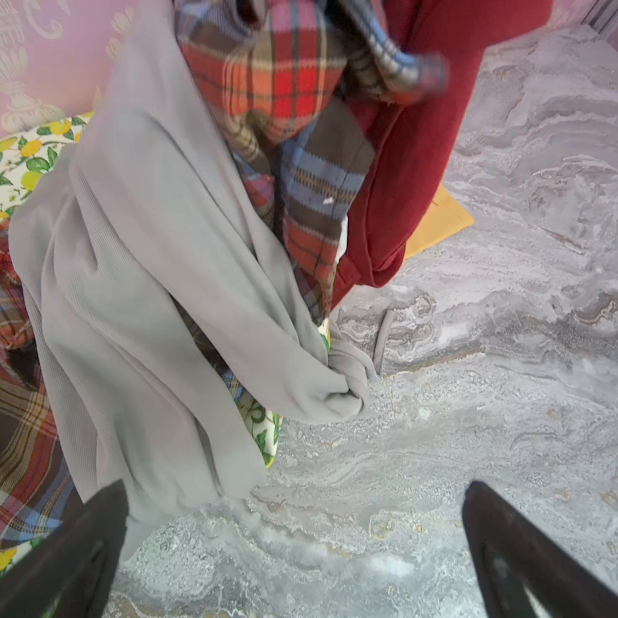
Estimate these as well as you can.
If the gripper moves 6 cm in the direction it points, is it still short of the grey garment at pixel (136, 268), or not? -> yes
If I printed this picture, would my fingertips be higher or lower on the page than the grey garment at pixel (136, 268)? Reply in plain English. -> In the picture, the fingertips appear lower than the grey garment at pixel (136, 268).
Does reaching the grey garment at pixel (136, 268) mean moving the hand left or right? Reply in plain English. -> From what I can see, left.
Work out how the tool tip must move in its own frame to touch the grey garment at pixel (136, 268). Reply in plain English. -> Go 8.1 cm left, 2.2 cm up and 11.0 cm forward.
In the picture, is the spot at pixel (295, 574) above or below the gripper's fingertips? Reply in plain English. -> The spot at pixel (295, 574) appears below the gripper's fingertips in the picture.
